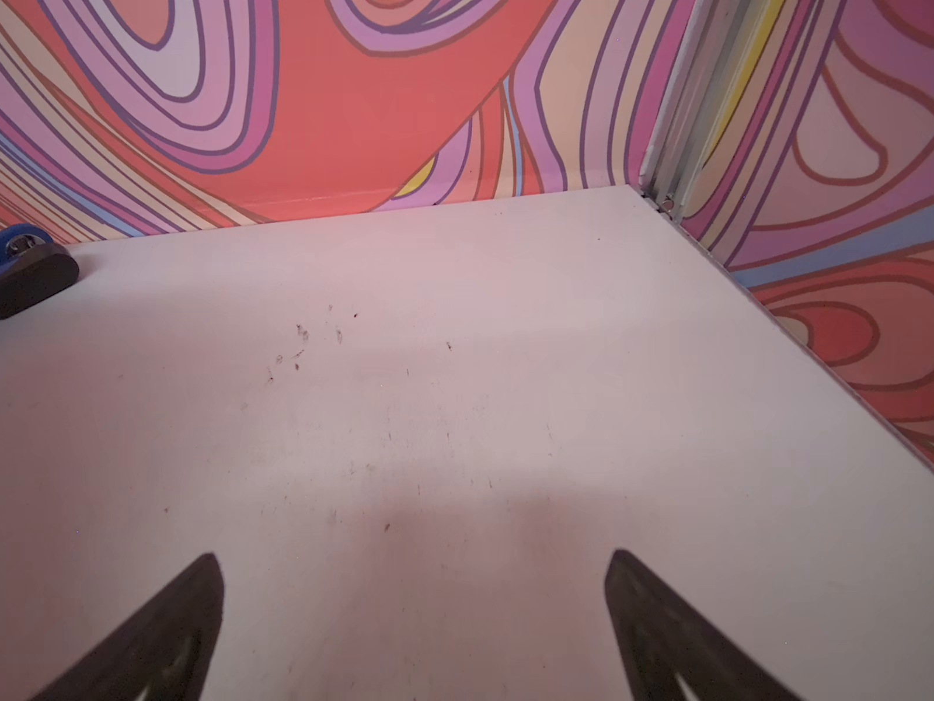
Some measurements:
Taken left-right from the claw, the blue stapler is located 32 cm to the left.
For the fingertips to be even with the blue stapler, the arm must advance 23 cm.
